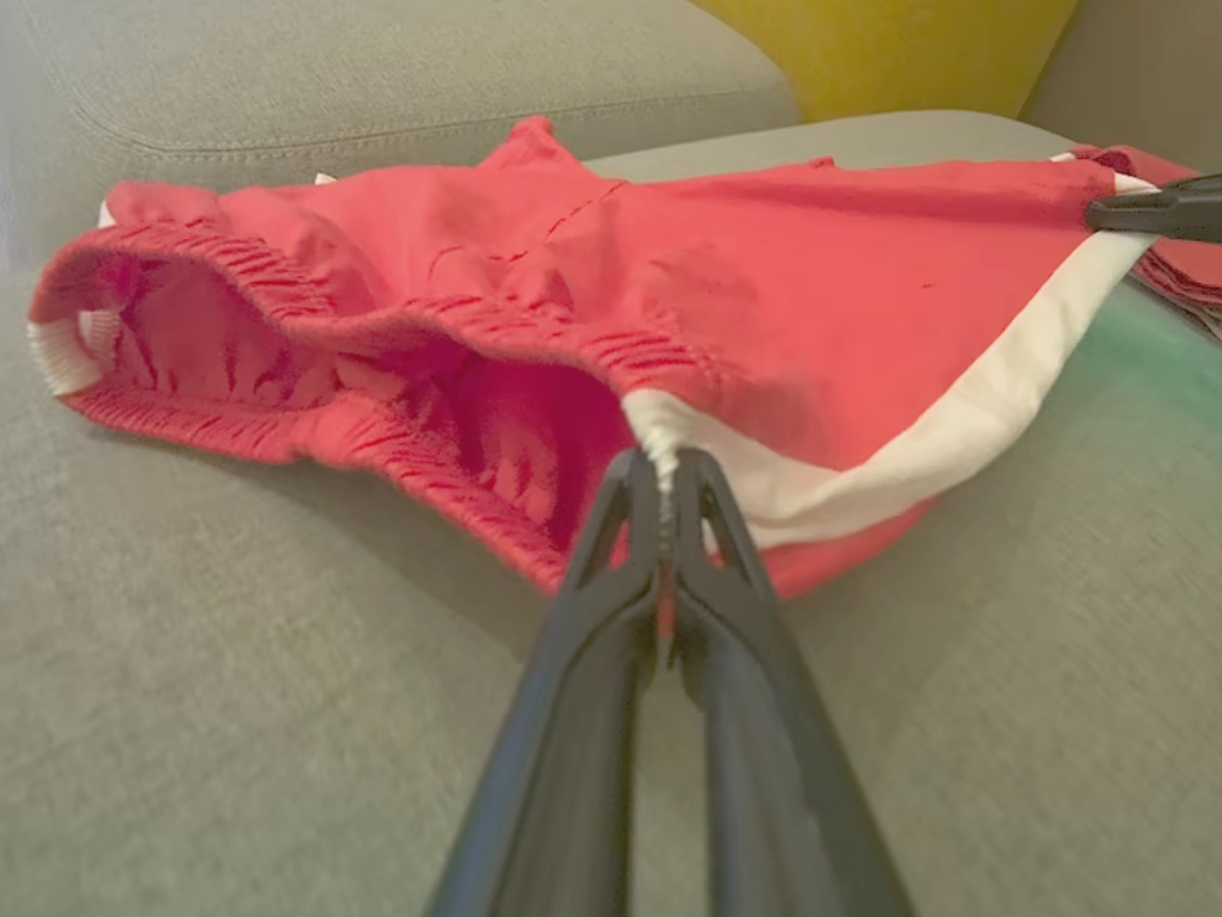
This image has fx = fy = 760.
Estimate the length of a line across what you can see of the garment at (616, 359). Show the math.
Real span ~ 26.9 cm
Edge pixels: (29, 316), (1046, 391)
Span in pixels = sqrt((1046 - 29)**2 + (391 - 316)**2) = 1020 px
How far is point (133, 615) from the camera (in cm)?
15.1
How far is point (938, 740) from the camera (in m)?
0.17
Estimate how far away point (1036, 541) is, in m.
0.21
